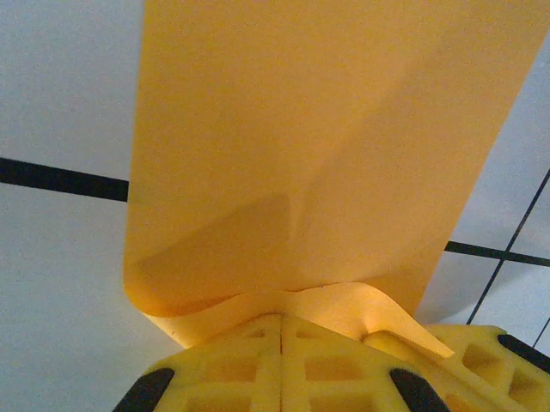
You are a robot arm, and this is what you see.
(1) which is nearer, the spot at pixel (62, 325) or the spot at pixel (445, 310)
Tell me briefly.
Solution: Going with the spot at pixel (62, 325).
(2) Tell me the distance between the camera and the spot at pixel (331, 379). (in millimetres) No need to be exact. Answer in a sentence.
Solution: It's 72 mm away.
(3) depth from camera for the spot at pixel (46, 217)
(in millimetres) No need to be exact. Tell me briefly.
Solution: 56 mm or so.
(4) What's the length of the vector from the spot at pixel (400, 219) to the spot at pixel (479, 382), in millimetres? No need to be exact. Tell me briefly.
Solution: About 49 mm, straight-line.
